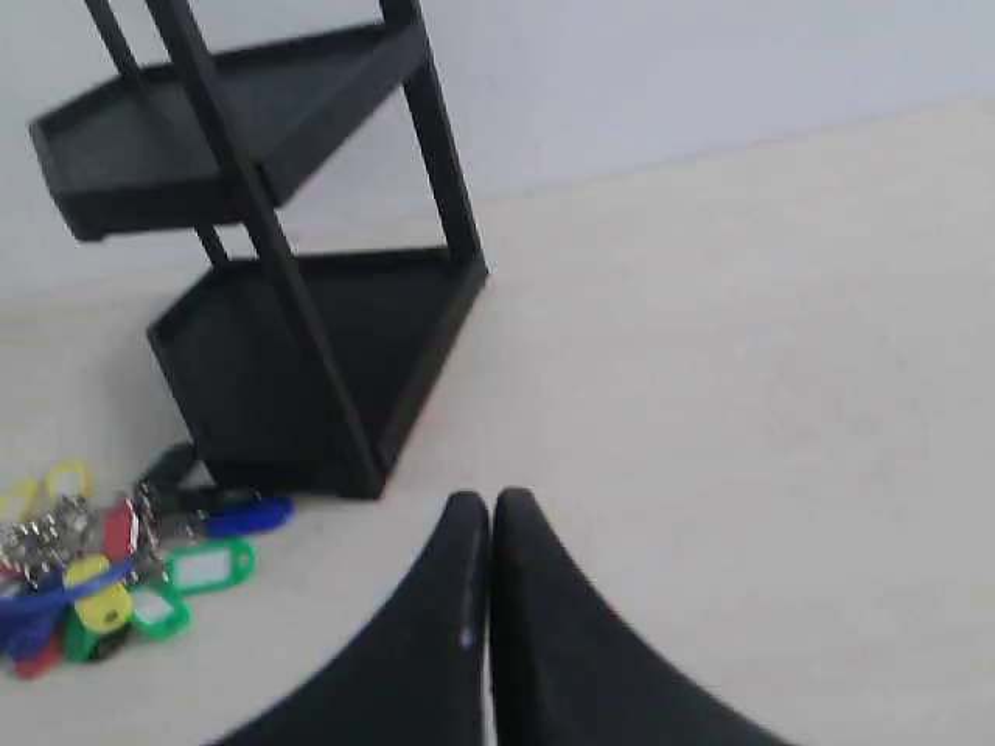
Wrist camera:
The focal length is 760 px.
Q1. Relative to the gripper, is the rack at 313,358 on the left? (yes/no)
A1. Yes.

